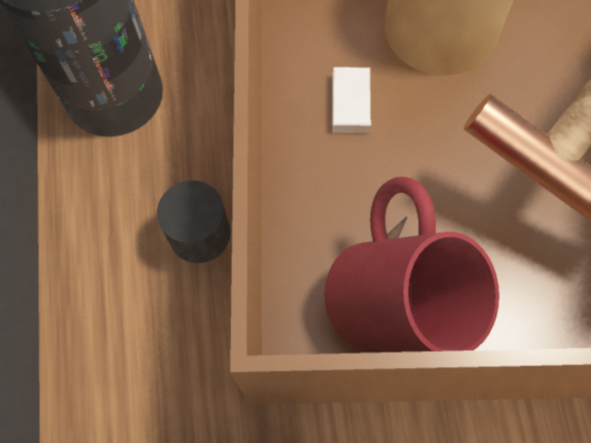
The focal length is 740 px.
Prompt: Find the distance between the block at (351, 100) and point (549, 202). (in centimeters) Leave out the unit.
Response: 16

Prompt: Say the depth of point (448, 281). (in centimeters) Leave out the unit.
Response: 47

Prompt: Along the viewing direction, how far away is the cylinder at (194, 221)? (in centimeters) Leave out the unit.
Response: 49

Prompt: What distance is the mug at (436, 284) from the camera at? (in centimeters) Leave out the unit.
Response: 48

Prompt: Say the depth of point (444, 45). (in centimeters) Leave out the unit.
Response: 53

